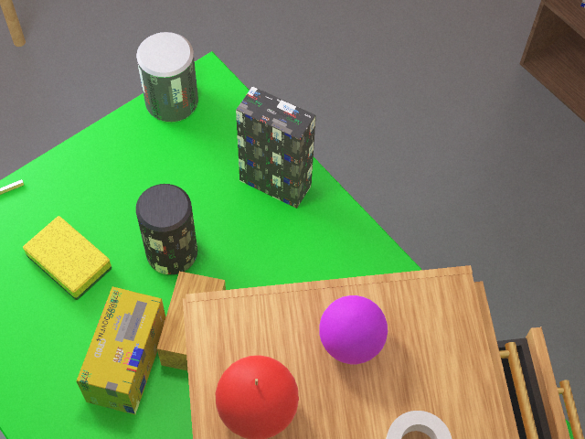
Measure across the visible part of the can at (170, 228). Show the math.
Physical size ≈ 6.4 cm
Opposite edges: (141, 233), (194, 225)
Apparent size = √((194 − 141)² + (233 − 225)²) = 54 px
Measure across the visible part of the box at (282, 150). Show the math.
Physical size ≈ 11.0 cm
Opposite edges: (236, 129), (312, 164)
Apparent size = √((312 − 236)² + (164 − 129)²) = 84 px
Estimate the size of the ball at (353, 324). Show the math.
Physical size ≈ 6.0 cm
Opposite edges: (353, 295), (353, 363)
Apparent size = 363 − 295 = 68 px
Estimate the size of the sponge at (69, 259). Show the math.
Physical size ≈ 9.8 cm
Opposite edges: (39, 232), (95, 282)
Apparent size = √((95 − 39)² + (282 − 232)²) = 75 px
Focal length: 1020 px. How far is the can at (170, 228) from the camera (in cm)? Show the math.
Distance from the camera = focal length × physical size ÷ apparent size = 1020 × 6.4 ÷ 54 = 120.9 cm
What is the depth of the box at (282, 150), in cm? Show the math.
Distance from the camera = focal length × physical size ÷ apparent size = 1020 × 11.0 ÷ 84 = 133.6 cm
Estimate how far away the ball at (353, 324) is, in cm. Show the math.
Distance from the camera = focal length × physical size ÷ apparent size = 1020 × 6.0 ÷ 68 = 90.0 cm
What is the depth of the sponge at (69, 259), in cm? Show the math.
Distance from the camera = focal length × physical size ÷ apparent size = 1020 × 9.8 ÷ 75 = 133.3 cm
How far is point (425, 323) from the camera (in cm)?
95.9
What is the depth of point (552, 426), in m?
1.077
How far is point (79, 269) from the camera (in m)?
1.267
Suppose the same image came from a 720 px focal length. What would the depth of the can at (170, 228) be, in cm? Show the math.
Distance from the camera = focal length × physical size ÷ apparent size = 720 × 6.4 ÷ 54 = 85.3 cm
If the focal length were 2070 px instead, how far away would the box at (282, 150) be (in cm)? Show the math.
Distance from the camera = focal length × physical size ÷ apparent size = 2070 × 11.0 ÷ 84 = 271.1 cm
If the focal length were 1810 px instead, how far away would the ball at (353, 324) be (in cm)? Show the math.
Distance from the camera = focal length × physical size ÷ apparent size = 1810 × 6.0 ÷ 68 = 159.7 cm
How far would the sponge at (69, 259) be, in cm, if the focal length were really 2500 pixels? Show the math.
Distance from the camera = focal length × physical size ÷ apparent size = 2500 × 9.8 ÷ 75 = 326.7 cm
